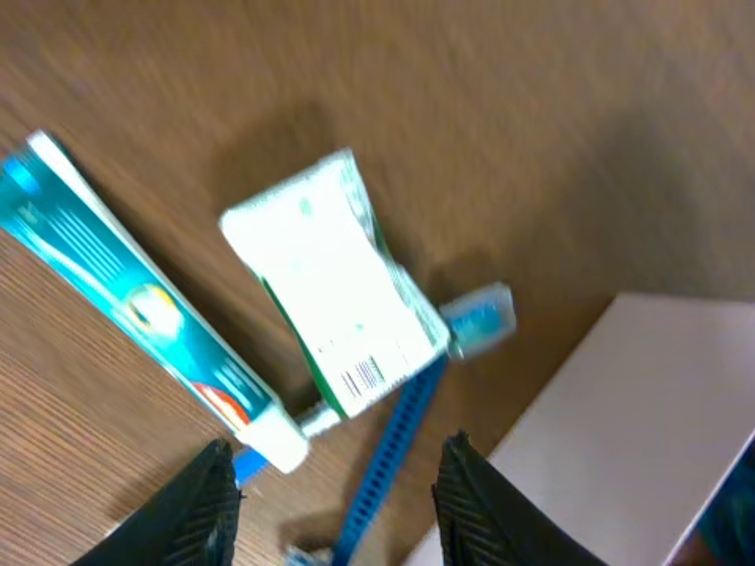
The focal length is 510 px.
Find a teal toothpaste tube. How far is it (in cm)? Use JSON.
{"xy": [33, 195], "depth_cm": 17.3}
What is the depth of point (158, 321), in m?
0.18
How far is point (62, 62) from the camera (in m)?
0.18
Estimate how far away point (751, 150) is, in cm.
31.0
